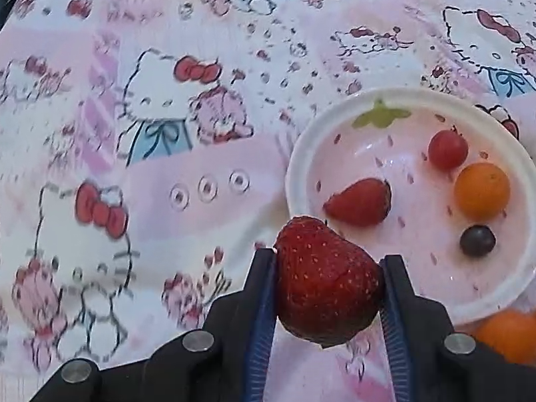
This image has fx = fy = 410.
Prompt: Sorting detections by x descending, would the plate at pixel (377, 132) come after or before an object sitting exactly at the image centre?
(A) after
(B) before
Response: (B) before

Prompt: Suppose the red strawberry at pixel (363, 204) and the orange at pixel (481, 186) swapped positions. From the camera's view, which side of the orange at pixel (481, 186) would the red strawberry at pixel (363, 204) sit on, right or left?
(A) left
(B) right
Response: (B) right

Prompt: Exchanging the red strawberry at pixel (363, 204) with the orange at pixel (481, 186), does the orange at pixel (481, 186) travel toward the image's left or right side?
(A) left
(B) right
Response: (A) left

